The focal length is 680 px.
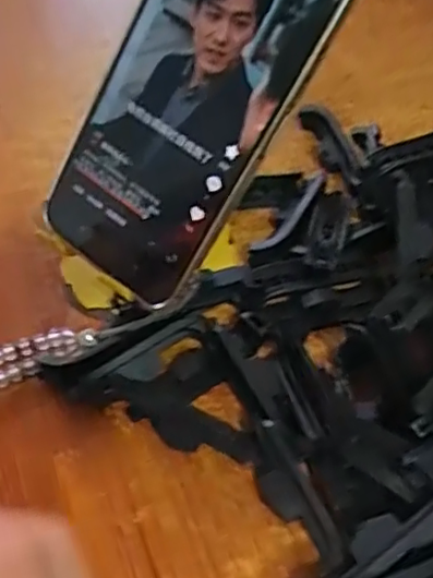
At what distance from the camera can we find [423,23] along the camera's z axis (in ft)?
1.698

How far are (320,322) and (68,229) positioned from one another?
13.0 cm

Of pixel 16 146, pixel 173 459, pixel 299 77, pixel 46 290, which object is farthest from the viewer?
pixel 16 146

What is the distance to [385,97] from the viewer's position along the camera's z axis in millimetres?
461

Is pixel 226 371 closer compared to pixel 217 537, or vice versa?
pixel 217 537

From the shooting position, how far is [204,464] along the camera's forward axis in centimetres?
29.3

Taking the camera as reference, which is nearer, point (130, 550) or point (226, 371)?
point (130, 550)

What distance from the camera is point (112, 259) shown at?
0.307 meters

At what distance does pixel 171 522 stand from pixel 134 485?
22mm

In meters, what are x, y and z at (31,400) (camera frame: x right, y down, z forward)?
(-0.085, 0.051, 0.304)

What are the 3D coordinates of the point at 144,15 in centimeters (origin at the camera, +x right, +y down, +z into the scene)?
(-3.0, -11.3, 28.2)

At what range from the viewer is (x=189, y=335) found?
32.1cm

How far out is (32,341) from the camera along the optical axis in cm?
31.6

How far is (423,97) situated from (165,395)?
0.922ft

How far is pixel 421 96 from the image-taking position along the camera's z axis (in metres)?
0.462

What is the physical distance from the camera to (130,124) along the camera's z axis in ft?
0.976

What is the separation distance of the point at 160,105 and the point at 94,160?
0.040 meters

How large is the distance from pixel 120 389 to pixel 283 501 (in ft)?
0.284

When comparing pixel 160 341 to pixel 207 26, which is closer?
pixel 207 26

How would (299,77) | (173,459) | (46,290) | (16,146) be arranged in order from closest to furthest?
(299,77)
(173,459)
(46,290)
(16,146)

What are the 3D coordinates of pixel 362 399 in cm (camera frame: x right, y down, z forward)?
(6.4, 4.9, 30.4)

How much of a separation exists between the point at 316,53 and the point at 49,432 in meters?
0.192

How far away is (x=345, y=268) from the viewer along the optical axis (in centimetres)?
34.8
